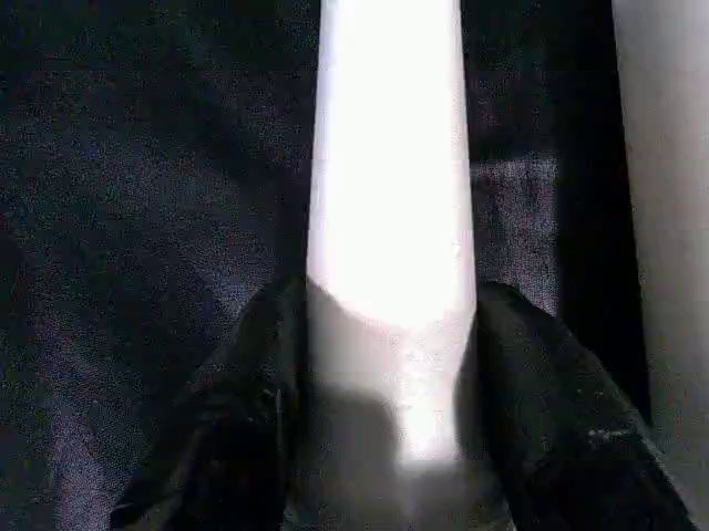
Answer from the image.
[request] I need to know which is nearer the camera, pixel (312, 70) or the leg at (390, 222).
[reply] Should be the leg at (390, 222).
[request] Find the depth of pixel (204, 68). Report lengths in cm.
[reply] Estimated at 15.4 centimeters.
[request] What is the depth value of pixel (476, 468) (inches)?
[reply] Approximately 3.3 inches.
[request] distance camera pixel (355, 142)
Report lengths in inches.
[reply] Estimated at 3.9 inches.
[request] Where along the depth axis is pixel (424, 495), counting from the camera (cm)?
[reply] It's roughly 8.1 centimeters from the lens.
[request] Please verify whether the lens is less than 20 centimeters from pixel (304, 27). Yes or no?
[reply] yes
